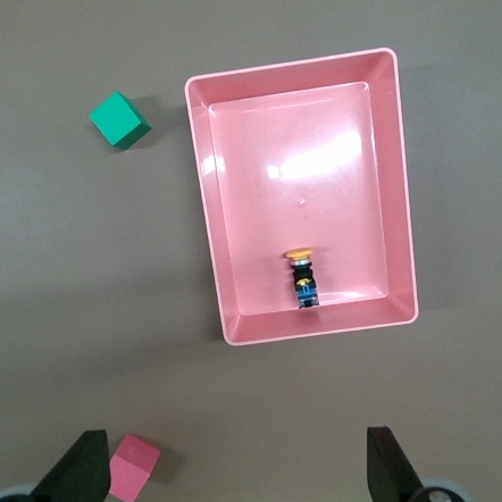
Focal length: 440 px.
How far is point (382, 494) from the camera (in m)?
0.13
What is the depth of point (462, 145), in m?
0.59
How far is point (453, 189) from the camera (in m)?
0.60
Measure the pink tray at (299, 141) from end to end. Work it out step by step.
Real size ≈ 32.4 cm
Edges: (289, 62), (325, 333)
Size in pixels = √((325 − 289)² + (333 − 62)²) = 273 px
